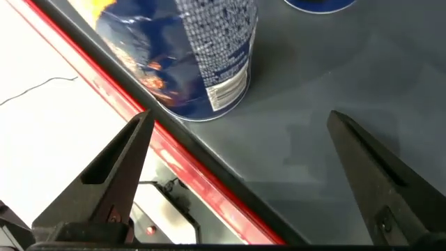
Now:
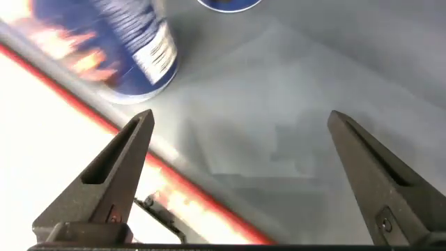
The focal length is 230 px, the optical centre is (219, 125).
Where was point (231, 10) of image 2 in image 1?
[319, 12]
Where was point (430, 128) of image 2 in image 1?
out of view
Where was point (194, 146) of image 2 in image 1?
[266, 170]
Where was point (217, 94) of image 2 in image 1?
[295, 111]
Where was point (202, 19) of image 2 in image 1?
[283, 20]
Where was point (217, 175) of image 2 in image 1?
[289, 208]
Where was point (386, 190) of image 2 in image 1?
on the gripper
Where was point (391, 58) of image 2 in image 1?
out of view
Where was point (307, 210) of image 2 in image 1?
out of view
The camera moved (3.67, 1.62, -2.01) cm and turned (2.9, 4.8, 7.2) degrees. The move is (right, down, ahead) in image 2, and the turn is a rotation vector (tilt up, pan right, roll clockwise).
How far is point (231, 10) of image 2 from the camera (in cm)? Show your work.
In image 1: (319, 12)
Lens distortion: small
With the camera's turn undone = (319, 12) rotated by (-2.9, -4.8, -7.2) degrees = (282, 19)
Shift in x = 282 - 231 = 51 px
Pixels from centre = 282 - 219 = 63 px
Depth = (focal length * move right - pixels from centre * move ahead) / shift = (230 * 3.67 - 63 * (-2.01)) / 51 = (844.1 - (-126.63)) / 51 = 970.73 / 51 = 19.0 cm
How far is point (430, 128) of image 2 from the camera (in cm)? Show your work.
In image 1: out of view, so can't triangulate
Depth ≈ 15.7 cm
